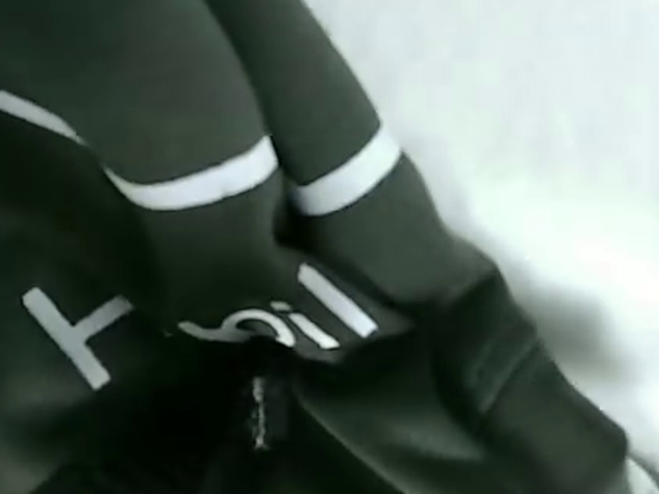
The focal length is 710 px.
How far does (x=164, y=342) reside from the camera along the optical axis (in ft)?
0.37

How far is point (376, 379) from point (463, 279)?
21 millimetres

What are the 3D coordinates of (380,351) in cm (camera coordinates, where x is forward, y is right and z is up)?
(11.1, 0.8, -1.6)

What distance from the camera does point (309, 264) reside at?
105 mm

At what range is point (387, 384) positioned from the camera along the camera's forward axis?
112mm

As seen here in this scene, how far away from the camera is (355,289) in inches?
4.19

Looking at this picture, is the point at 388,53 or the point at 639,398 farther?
the point at 639,398

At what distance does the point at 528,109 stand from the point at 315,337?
1.81 inches

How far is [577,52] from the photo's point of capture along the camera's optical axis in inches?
3.88

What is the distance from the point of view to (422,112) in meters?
0.10

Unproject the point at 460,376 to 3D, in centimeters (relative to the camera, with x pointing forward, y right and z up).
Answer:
(10.9, 2.0, -2.0)

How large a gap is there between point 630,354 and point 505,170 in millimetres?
39

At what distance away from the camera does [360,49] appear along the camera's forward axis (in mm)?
99

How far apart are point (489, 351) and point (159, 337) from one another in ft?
0.17

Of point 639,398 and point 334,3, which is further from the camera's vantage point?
point 639,398

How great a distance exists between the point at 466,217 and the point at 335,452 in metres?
0.04

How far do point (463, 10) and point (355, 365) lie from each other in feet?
0.18

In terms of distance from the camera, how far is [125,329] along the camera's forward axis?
11.2cm

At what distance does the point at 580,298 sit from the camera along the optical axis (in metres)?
0.12

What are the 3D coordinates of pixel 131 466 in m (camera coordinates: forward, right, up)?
(0.094, -0.027, -0.030)
